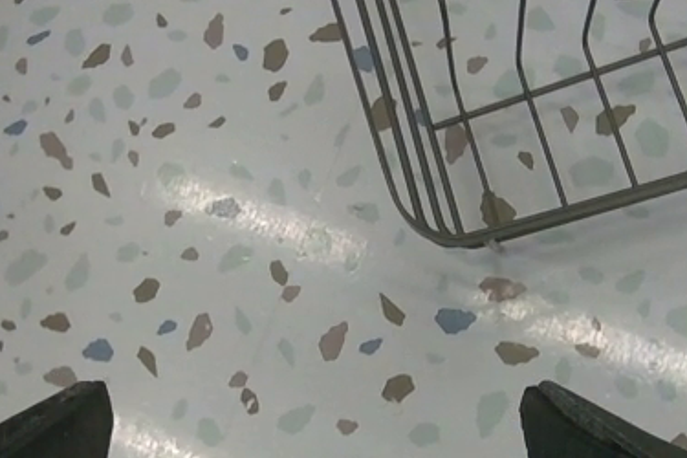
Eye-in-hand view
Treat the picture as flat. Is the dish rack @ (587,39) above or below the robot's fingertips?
above
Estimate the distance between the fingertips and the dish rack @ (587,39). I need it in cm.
28.1
